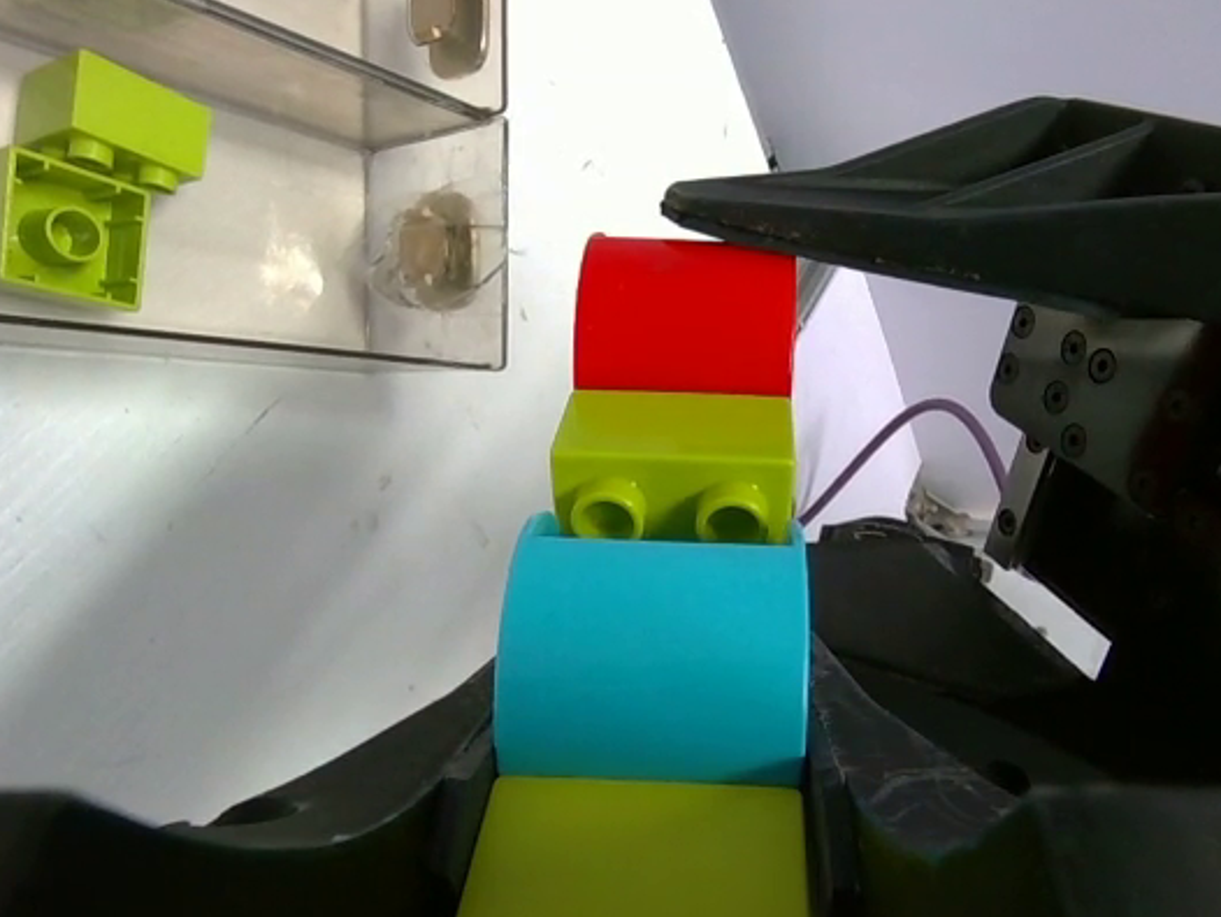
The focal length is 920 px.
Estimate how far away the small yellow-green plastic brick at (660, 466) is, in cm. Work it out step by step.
Real span: about 3.1 cm
Endpoints: (552, 462), (791, 471)
Span in the image = sqrt((791 - 552)^2 + (471 - 462)^2) = 239 px
Distance from the camera = focal length * real span / span in the image = 920 * 3.1 / 239 = 11.9 cm
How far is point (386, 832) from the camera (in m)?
0.068
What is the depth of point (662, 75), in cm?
45.7
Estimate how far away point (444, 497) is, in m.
0.363
